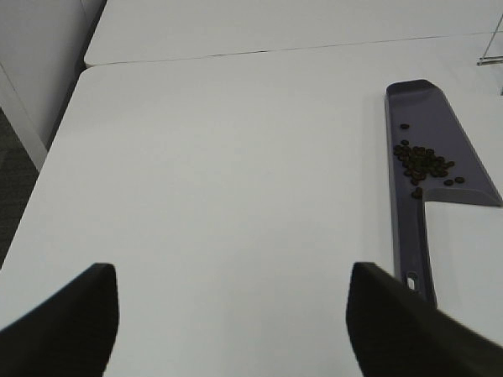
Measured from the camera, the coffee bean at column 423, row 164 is 20 in away.
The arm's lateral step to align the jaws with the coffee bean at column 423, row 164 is 9 in right.
